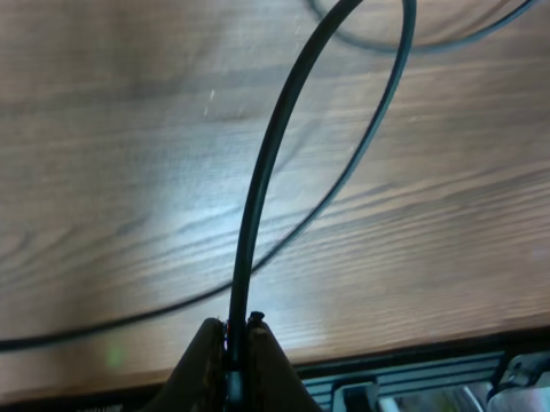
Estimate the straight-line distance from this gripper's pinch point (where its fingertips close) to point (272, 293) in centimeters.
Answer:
22.7

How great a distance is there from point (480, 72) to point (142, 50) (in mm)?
200

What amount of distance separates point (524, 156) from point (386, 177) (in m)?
0.100

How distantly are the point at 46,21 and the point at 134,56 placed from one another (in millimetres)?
45

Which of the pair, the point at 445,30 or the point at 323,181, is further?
the point at 323,181

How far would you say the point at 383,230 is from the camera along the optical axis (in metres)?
0.298

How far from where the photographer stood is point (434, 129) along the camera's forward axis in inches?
10.00

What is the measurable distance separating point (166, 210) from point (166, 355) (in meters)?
0.169

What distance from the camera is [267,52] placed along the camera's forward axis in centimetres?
20.7

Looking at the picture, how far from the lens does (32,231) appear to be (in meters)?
0.245

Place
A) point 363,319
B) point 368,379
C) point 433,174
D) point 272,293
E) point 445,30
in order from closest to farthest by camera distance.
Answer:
point 445,30 → point 433,174 → point 272,293 → point 363,319 → point 368,379

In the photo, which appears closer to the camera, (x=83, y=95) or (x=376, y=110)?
(x=83, y=95)

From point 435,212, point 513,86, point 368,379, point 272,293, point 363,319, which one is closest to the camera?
point 513,86

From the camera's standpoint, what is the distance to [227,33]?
0.198 metres

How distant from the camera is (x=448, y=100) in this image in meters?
0.244

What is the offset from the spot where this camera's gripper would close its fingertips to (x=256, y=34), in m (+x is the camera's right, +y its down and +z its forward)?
(-0.001, -0.127, 0.106)

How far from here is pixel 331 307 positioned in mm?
341

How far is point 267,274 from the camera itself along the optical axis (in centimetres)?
30.4

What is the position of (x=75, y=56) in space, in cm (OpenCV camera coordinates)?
(-10.7, -8.0, 19.0)

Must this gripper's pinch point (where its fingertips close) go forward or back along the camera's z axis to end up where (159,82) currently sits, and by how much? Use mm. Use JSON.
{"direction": "forward", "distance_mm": 111}

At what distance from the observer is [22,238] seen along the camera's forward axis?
246 millimetres

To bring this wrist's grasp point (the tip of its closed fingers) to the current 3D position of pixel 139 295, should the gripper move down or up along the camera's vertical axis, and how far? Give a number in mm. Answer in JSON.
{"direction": "down", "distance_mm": 40}

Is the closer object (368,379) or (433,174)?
(433,174)

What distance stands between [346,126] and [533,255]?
0.742ft

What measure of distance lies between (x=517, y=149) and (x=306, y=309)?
203mm

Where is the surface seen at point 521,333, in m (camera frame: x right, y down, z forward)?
(0.257, 0.134, 0.411)

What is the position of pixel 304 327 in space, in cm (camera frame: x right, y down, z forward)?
(2.6, 11.4, 35.2)
